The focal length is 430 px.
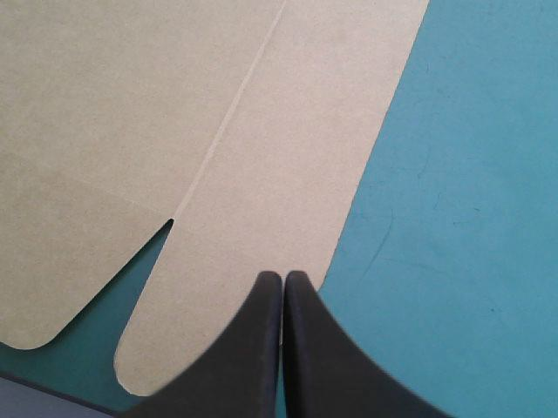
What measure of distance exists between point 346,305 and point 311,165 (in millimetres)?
91

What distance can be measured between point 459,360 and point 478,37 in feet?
0.75

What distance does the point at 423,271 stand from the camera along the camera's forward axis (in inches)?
10.65

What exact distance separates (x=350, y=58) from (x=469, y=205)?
0.13 metres

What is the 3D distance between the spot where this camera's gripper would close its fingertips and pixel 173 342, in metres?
0.15

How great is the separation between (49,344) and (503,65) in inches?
13.79

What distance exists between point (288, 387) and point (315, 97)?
0.23 metres

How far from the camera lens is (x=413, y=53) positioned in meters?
0.32

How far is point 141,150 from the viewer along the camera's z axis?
0.28 m

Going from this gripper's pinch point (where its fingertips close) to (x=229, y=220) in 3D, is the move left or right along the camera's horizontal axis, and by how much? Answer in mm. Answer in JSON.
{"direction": "left", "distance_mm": 32}

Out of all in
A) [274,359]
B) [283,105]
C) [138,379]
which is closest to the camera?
[274,359]

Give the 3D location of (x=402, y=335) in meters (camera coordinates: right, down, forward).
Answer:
(0.074, 0.088, 0.259)

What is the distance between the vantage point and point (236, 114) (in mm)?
292

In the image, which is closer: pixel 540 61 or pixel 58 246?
pixel 58 246

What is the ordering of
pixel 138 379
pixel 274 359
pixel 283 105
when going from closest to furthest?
pixel 274 359 < pixel 138 379 < pixel 283 105

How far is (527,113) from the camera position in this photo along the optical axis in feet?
1.01

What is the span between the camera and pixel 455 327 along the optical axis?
0.859ft

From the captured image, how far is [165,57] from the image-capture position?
30.1 centimetres

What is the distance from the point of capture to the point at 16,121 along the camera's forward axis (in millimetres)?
280

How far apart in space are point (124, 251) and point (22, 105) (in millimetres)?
120

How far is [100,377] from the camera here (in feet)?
0.79

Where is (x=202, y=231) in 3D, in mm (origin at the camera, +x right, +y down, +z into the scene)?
(-47, 26, 268)

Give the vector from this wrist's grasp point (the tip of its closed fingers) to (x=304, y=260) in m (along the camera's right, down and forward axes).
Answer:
(0.015, 0.013, 0.145)

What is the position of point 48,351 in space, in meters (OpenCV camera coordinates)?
(-0.129, 0.091, 0.244)

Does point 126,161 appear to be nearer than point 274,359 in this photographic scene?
No

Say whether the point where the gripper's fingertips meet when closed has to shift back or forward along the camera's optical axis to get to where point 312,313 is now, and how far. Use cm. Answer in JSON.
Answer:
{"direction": "back", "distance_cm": 2.8}

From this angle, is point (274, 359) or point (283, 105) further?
point (283, 105)
